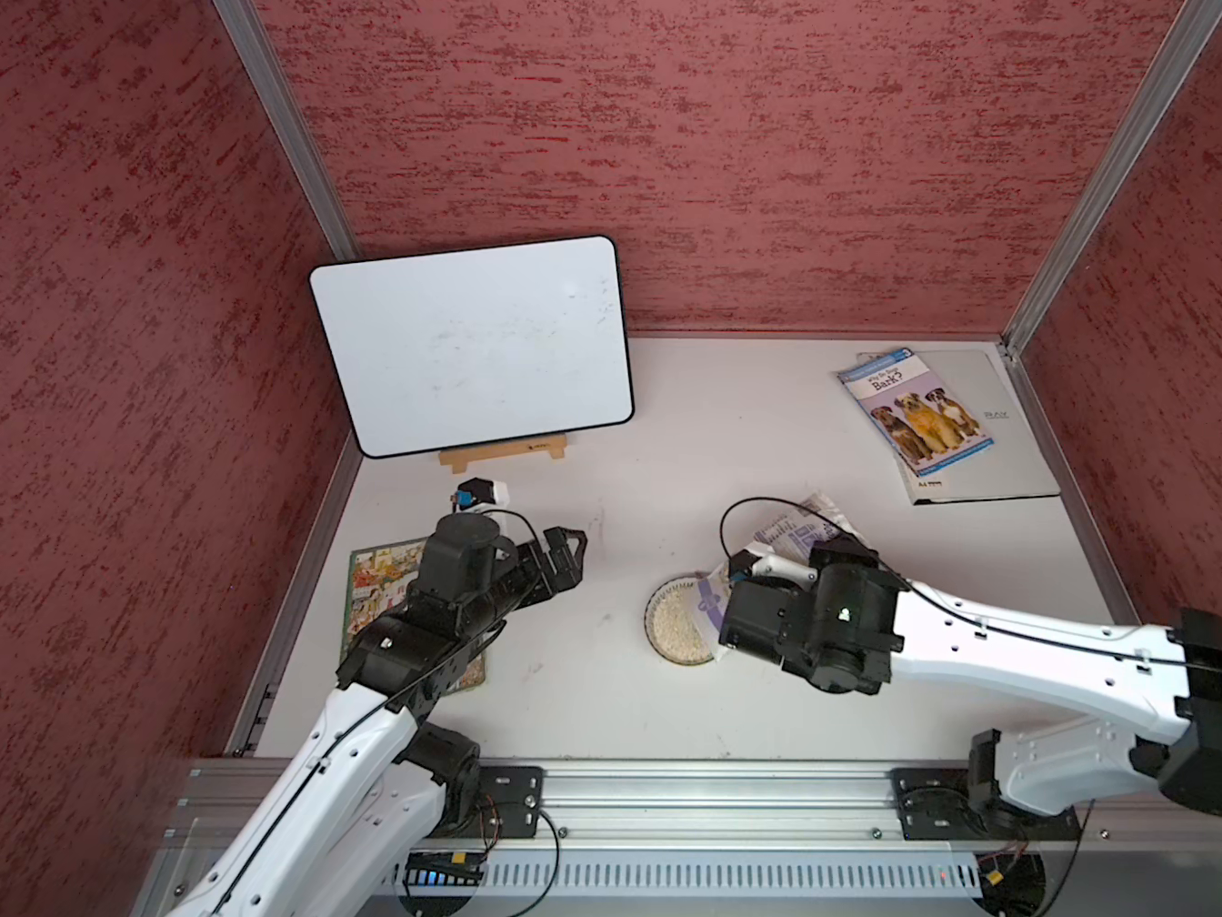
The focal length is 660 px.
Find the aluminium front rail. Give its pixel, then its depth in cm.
(605, 846), 103.5 cm
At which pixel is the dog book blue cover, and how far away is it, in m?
(933, 430), 1.070 m
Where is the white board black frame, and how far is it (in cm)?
(438, 349), 94.6 cm
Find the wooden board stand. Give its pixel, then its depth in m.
(458, 458), 0.998 m
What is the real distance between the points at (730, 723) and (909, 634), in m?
0.421
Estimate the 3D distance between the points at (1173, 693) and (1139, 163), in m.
0.836
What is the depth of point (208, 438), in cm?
79.3
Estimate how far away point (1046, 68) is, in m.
0.890
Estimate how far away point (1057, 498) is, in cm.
101.9
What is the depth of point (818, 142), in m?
0.968
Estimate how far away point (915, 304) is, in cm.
121.6
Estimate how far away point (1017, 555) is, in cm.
97.5
